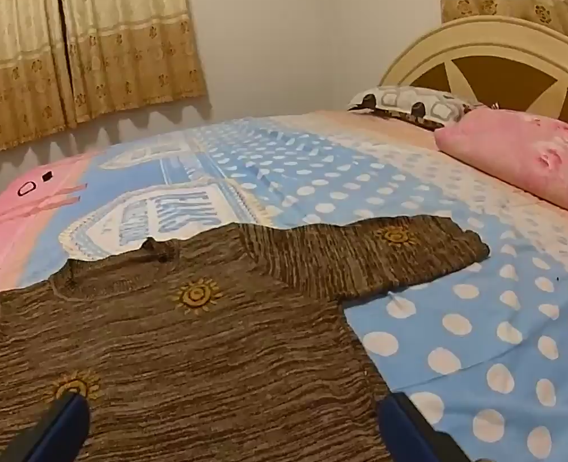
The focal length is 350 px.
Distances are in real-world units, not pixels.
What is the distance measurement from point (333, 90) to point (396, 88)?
1144 millimetres

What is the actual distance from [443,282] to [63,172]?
110.7 cm

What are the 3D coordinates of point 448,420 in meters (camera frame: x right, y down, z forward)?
(0.124, 0.127, 0.203)

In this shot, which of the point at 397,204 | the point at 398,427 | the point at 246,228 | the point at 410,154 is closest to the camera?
the point at 398,427

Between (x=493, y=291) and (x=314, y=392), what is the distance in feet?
0.774

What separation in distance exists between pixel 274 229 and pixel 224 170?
33.6 cm

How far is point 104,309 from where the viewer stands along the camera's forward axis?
1.032 ft

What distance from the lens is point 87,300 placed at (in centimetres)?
33.2

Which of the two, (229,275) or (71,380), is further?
(229,275)

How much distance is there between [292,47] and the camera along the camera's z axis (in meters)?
2.125

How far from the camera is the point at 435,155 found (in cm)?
82.3

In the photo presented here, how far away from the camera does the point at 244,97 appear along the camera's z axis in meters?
2.164

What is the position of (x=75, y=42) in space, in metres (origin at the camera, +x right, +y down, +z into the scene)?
(-1.133, -1.185, 1.560)

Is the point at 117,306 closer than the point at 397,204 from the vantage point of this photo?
Yes

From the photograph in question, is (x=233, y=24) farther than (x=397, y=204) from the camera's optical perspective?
Yes

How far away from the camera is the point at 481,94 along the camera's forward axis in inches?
47.38

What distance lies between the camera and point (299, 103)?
2.315m

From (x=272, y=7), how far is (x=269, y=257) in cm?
218.8

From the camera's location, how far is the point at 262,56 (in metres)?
2.084

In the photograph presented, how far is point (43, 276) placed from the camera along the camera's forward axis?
381mm

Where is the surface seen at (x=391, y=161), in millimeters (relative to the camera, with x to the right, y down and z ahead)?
(243, -161, 750)

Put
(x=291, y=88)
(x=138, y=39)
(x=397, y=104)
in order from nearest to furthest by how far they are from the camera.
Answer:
(x=397, y=104)
(x=138, y=39)
(x=291, y=88)

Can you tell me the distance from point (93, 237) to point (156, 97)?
1.723m
